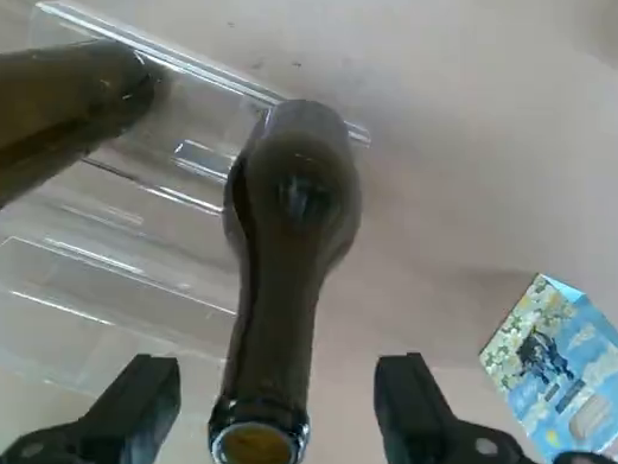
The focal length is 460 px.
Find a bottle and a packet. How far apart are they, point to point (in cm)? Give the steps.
Bottle: pixel (27, 126), depth ≈ 22.3 cm
Packet: pixel (569, 370), depth ≈ 40.2 cm
Difference in the image plane ≈ 40.9 cm
Depth difference = 40.2 − 22.3 = 17.9 cm
Total distance = √(difference in the image plane² + depth difference²) = √(40.9² + 17.9²) = 44.6 cm
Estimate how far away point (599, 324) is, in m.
0.406
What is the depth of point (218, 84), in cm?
40.1
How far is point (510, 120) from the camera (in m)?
0.410
